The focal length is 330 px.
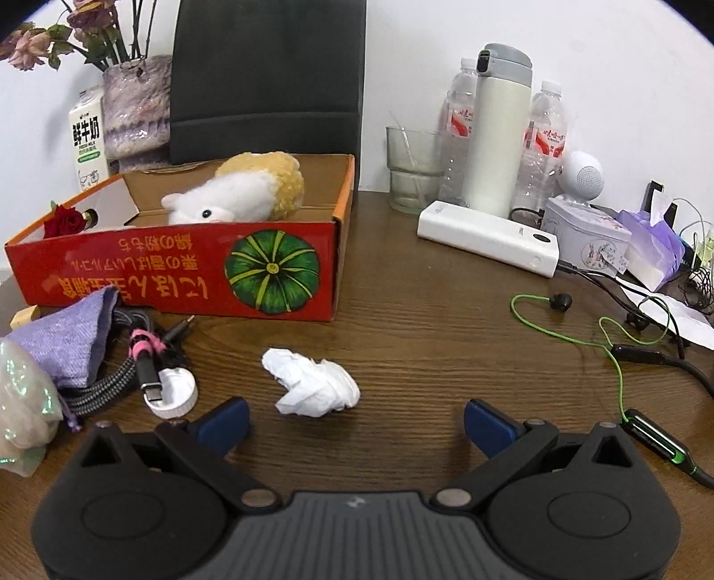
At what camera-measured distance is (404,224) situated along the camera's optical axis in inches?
14.74

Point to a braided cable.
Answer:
[112, 384]

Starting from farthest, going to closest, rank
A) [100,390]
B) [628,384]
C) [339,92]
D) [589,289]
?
[339,92]
[589,289]
[628,384]
[100,390]

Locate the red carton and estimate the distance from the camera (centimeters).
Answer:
(179, 268), 19.0 centimeters

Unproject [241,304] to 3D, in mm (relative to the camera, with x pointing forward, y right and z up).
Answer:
(209, -77, 12)

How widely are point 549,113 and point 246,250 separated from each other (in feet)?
1.557

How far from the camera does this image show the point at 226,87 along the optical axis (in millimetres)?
314

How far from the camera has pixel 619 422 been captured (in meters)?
0.155

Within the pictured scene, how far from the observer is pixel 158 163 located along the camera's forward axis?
1.269 ft

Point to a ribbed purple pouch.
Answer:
(67, 344)

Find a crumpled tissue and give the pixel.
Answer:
[313, 384]

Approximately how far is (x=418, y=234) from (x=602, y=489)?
1.033 ft

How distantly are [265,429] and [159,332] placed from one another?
0.105 meters

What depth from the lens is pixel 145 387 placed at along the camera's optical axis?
141mm

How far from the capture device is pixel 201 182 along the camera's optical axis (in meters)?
0.368

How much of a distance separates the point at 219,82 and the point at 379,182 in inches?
11.29

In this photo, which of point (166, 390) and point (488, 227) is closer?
point (166, 390)

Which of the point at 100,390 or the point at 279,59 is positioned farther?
the point at 279,59

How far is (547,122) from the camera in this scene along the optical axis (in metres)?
0.365

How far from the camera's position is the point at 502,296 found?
26.2 cm

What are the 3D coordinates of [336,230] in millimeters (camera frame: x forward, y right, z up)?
(181, -12, 51)
